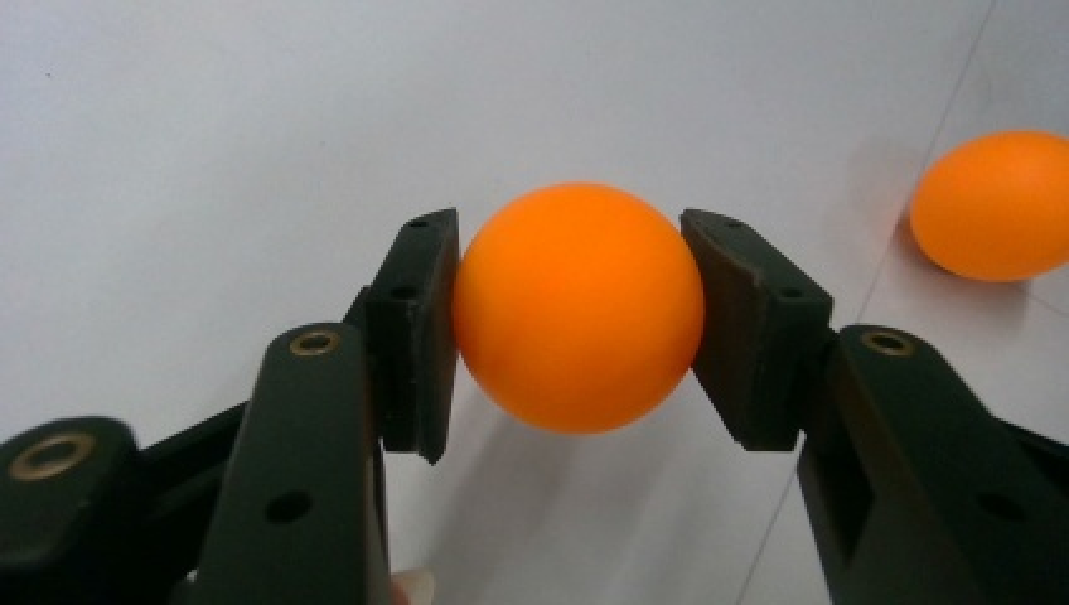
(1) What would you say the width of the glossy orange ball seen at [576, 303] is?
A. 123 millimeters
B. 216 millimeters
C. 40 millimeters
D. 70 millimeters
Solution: C
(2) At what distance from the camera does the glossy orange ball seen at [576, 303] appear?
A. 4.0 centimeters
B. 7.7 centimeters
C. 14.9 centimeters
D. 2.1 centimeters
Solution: B
